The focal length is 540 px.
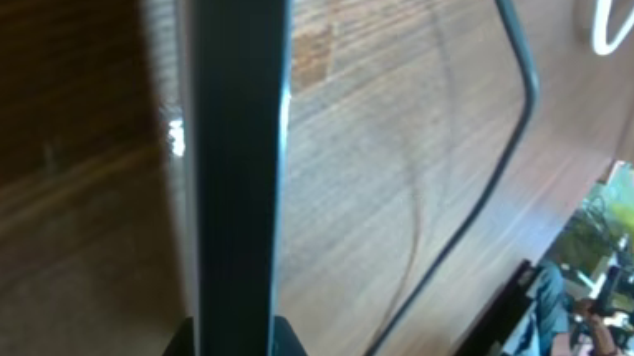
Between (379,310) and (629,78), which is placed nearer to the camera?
(379,310)

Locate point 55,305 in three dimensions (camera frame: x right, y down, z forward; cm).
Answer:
(-5.8, 2.8, 11.3)

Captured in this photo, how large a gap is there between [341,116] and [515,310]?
0.440 meters

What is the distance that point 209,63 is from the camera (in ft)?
0.149

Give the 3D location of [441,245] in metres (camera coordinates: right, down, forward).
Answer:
(0.071, 0.039, 0.329)

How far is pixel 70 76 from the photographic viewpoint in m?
0.094

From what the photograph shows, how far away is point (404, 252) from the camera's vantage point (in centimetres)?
28.3

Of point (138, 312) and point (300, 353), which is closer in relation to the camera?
point (300, 353)

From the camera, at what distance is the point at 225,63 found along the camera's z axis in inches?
1.80

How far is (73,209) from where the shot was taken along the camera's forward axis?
106 mm

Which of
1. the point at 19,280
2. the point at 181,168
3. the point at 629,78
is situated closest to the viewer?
the point at 19,280

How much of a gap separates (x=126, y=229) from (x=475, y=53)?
189 millimetres

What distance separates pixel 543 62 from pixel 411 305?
17.0 cm

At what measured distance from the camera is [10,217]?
0.095m

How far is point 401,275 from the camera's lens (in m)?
0.292

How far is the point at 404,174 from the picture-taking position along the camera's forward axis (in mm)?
243

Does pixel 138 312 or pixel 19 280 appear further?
pixel 138 312

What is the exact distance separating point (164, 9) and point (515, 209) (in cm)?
39.5

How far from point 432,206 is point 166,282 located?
0.181 metres

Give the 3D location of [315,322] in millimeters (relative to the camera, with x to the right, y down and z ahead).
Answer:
(-2, 60, 228)

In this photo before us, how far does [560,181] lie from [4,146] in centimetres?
55.4

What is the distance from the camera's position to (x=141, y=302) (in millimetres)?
135

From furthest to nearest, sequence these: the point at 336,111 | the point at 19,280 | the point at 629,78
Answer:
1. the point at 629,78
2. the point at 336,111
3. the point at 19,280
